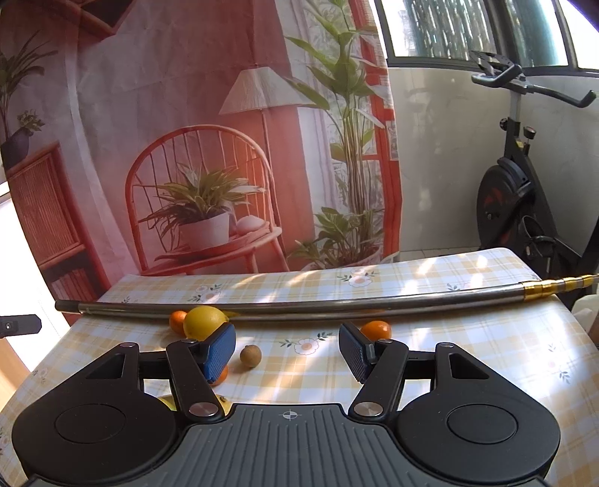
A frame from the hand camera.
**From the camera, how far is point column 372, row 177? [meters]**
I'd say 0.886 meters.

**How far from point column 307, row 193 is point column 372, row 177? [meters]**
Approximately 0.250 meters.

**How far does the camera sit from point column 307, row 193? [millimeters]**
That's 826 millimeters.

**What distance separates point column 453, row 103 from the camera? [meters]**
1.019 meters, roughly.

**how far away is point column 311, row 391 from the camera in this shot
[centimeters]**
The camera is 28.4 centimeters from point column 311, row 391.

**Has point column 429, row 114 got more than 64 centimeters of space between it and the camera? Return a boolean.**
true

